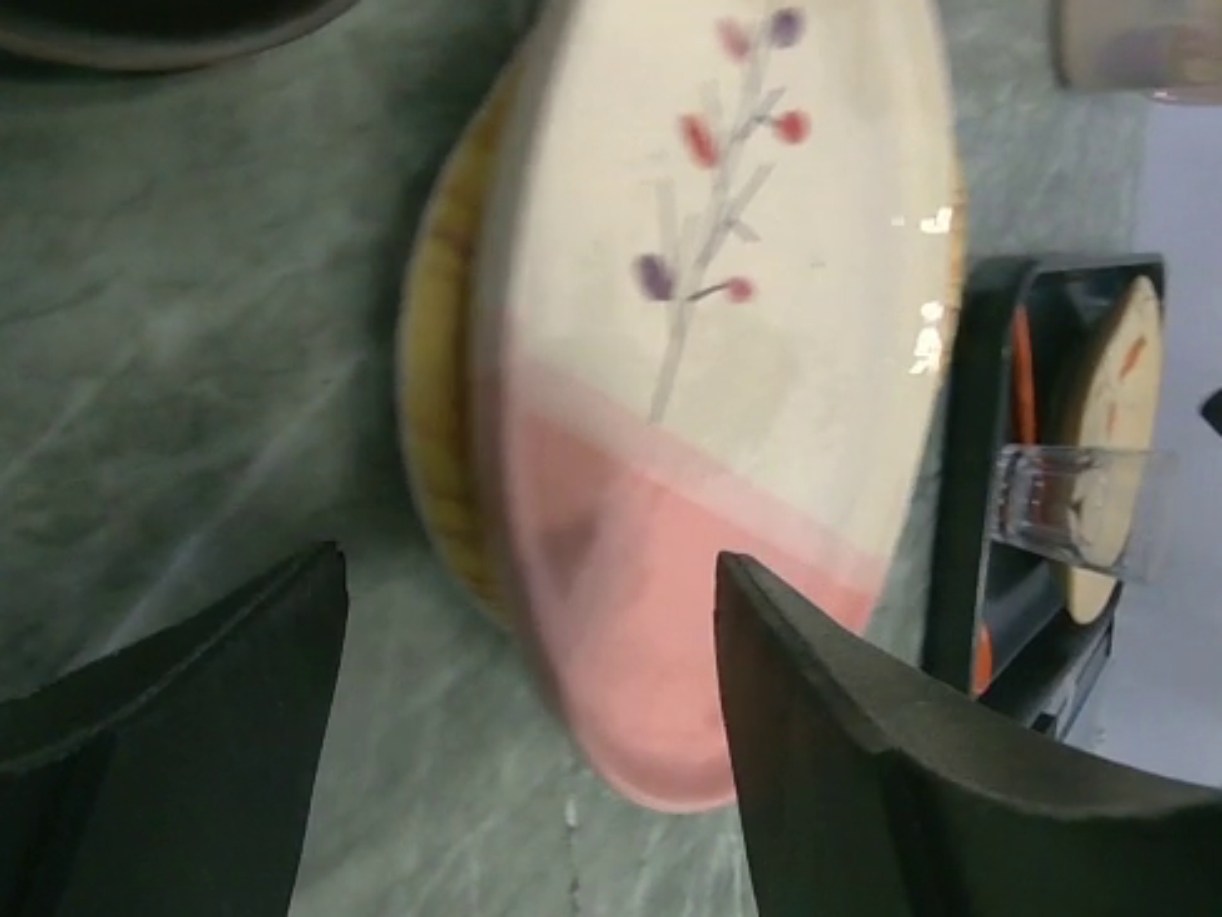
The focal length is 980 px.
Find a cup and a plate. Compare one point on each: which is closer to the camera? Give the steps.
Cup: pixel (1085, 507), depth ≈ 45.5 cm
Plate: pixel (712, 296), depth ≈ 18.9 cm
Compare the depths: 18.9 < 45.5
Answer: plate
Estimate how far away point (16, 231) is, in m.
0.127
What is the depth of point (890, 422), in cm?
28.5
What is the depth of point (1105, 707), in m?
0.811
